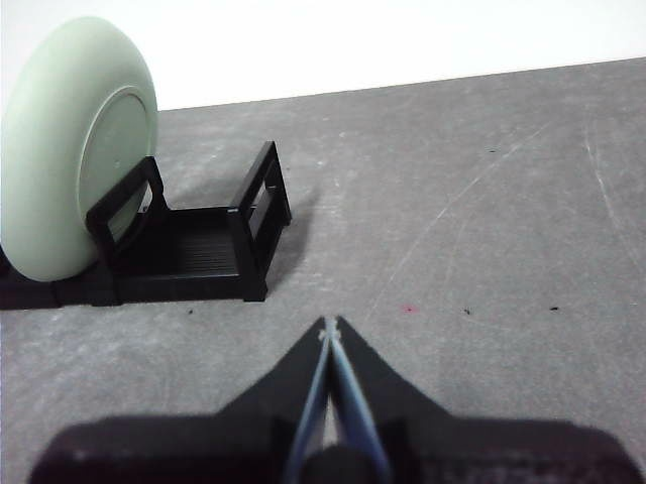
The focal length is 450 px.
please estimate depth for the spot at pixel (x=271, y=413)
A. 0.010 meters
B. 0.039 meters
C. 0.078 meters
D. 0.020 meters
C.

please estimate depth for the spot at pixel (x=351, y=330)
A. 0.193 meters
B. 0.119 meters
B.

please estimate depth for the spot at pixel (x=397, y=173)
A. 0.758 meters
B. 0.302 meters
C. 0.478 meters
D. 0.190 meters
C.

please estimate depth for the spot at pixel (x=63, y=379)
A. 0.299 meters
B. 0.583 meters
A.

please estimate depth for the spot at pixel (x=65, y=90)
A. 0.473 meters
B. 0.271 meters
B.

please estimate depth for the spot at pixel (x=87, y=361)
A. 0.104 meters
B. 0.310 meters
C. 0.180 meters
B.

